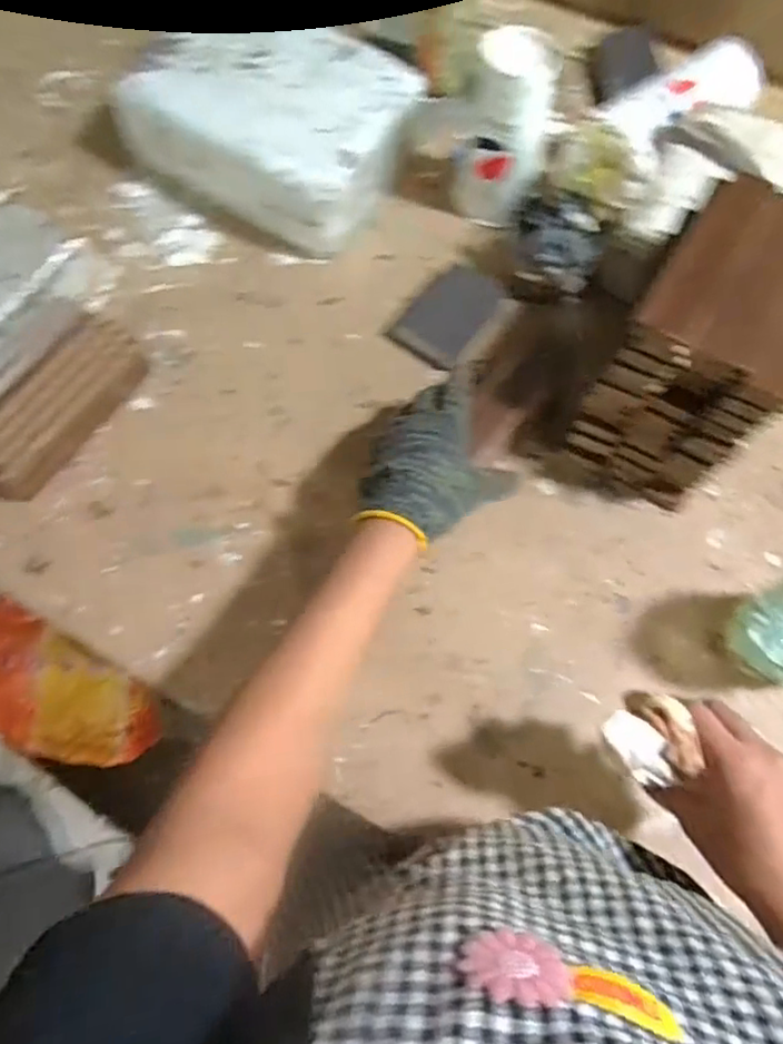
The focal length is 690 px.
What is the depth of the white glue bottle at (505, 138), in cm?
68.4
